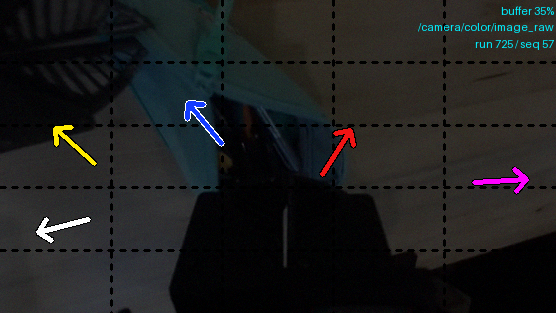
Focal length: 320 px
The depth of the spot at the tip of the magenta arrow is 49.8 centimetres.
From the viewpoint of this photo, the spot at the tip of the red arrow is 35.6 centimetres away.
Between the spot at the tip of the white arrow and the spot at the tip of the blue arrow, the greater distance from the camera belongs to the spot at the tip of the white arrow.
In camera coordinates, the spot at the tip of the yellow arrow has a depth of 16.4 centimetres.
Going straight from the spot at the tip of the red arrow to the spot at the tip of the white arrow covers 33.6 centimetres.
